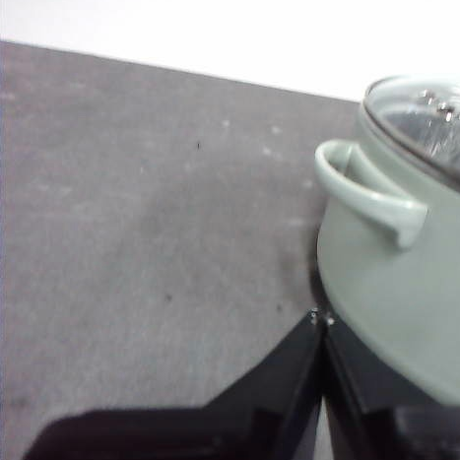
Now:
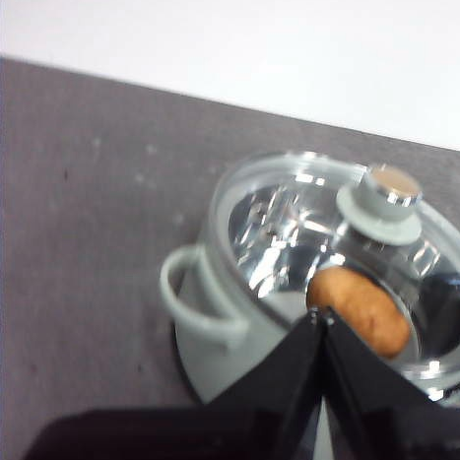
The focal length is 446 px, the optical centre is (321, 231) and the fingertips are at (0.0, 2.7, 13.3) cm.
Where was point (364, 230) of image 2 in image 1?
out of view
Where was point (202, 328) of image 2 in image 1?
[373, 200]
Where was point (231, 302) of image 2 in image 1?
[403, 185]
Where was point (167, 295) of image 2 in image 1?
[326, 169]
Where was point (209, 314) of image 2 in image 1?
[378, 191]
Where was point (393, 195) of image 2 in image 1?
out of view
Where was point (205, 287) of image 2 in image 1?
[366, 175]
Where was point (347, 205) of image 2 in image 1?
out of view
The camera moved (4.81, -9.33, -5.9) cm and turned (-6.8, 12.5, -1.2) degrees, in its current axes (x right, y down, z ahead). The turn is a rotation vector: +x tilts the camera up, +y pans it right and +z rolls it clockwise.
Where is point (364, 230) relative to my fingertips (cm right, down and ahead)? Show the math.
In image 1: out of view, so can't triangulate
Estimated depth ≈ 31.6 cm
Right of the camera = (x - centre x) × depth / focal length = (364 - 321) × 31.6 / 446 = 3.0 cm
Down from the camera = (y - centre y) × depth / focal length = (230 - 231) × 31.6 / 446 = -0.1 cm
From the fingertips = (right, down, depth) - fingertips = (3.0, -0.1, 31.6) - (0.0, 2.7, 13.3) = (3.0, -2.8, 18.3) cm
Between the fingers? no
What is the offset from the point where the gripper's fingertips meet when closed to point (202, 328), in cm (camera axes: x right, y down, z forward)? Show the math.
In image 1: (373, 200)
Lens distortion: small
Without the rotation = (373, 200) rotated by (6.8, -12.5, 1.2) degrees = (276, 146)
Disparity in y = 146 - 328 = -182 px
Pixels from centre = 146 - 231 = -85 px
Depth = (focal length × move down - pixels from centre × move ahead) / disparity = (446 × (-9.33) - (-85) × (-5.9)) / (-182) = (-4161.18 - 501.5) / (-182) = -4662.68 / (-182) = 25.6 cm
Right of the camera = (x - centre x) × depth / focal length = (202 - 321) × 25.6 / 446 = -6.8 cm
Down from the camera = (y - centre y) × depth / focal length = (328 - 231) × 25.6 / 446 = 5.6 cm
From the fingertips = (right, down, depth) - fingertips = (-6.8, 5.6, 25.6) - (0.0, 2.7, 13.3) = (-6.8, 2.9, 12.3) cm
Between the fingers? no
